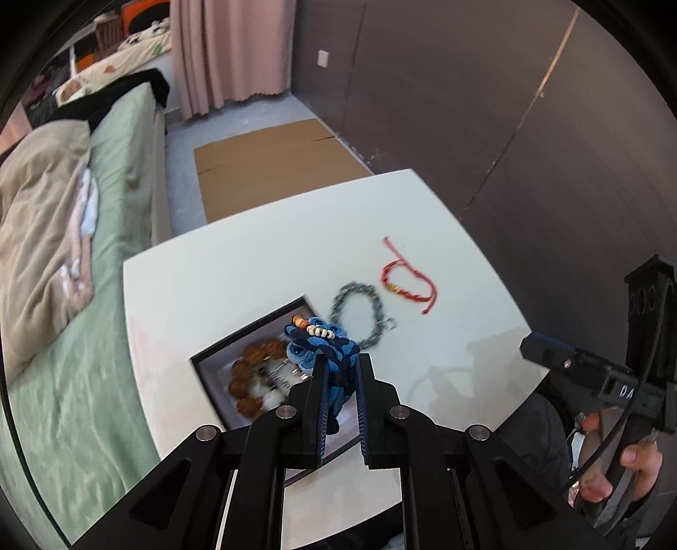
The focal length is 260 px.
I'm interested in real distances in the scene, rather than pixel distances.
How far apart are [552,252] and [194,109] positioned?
1744 mm

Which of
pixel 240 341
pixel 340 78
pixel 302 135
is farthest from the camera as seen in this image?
pixel 302 135

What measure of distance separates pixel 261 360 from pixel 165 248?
7.61 inches

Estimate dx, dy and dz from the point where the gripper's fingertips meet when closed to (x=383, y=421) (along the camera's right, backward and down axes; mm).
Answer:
(14, 53, 7)

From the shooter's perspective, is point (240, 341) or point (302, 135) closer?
point (240, 341)

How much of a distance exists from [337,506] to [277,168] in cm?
110.5

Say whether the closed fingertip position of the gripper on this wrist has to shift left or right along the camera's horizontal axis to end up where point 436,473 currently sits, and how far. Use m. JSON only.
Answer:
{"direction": "right", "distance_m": 0.025}

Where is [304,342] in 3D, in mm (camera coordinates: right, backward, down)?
(-18, -124, 23)

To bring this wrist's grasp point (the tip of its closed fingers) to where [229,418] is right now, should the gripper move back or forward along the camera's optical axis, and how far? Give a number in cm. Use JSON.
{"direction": "forward", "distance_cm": 3.8}

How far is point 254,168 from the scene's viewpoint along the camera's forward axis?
0.967 m

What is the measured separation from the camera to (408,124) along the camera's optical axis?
2.361 feet

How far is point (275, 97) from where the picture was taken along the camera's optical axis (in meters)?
1.301

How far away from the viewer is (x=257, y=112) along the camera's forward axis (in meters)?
1.192

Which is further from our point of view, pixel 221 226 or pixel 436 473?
pixel 221 226

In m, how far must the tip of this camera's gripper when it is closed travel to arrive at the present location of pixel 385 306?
0.148

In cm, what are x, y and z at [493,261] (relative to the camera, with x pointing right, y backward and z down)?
(44.8, -66.3, -9.6)

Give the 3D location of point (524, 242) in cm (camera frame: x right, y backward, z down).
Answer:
(47.5, -54.0, -13.3)

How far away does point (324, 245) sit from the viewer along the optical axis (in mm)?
292

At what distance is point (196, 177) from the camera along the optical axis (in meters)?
0.915

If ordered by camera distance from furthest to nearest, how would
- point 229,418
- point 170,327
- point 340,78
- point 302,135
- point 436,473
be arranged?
point 302,135 > point 340,78 > point 170,327 > point 229,418 > point 436,473

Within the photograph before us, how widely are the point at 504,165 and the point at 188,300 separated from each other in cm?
70.8

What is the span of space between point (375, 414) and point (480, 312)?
25.2 cm

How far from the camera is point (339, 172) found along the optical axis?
3.282ft

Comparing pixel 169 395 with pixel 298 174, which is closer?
pixel 169 395

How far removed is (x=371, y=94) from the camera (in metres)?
0.783

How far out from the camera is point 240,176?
937 mm

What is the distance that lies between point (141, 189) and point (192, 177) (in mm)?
571
